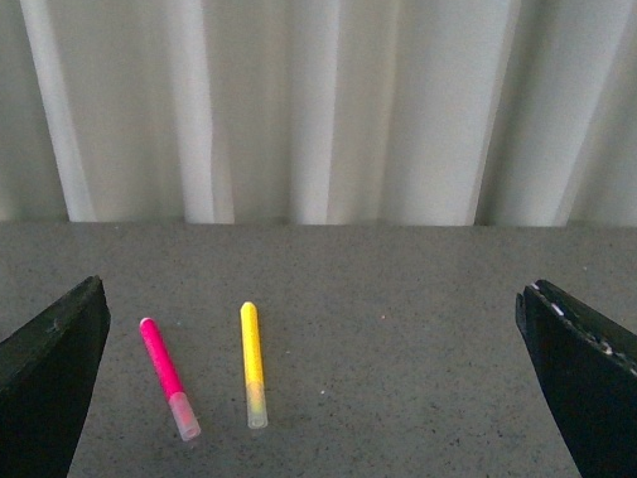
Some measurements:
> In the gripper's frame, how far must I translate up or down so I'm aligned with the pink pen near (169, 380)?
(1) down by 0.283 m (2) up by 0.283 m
(1) down by 0.283 m
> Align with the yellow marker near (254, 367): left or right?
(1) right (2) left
(2) left
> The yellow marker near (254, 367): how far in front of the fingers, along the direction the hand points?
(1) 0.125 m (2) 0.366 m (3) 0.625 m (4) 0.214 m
(4) 0.214 m
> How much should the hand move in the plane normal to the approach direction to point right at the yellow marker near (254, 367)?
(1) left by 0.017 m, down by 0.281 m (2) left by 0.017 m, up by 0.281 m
(1) left by 0.017 m, down by 0.281 m
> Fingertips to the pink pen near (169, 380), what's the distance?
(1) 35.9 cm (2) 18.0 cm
(1) 35.9 cm
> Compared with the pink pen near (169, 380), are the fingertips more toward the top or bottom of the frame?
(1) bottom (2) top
(2) top
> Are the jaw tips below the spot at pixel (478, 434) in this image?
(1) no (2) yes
(1) no
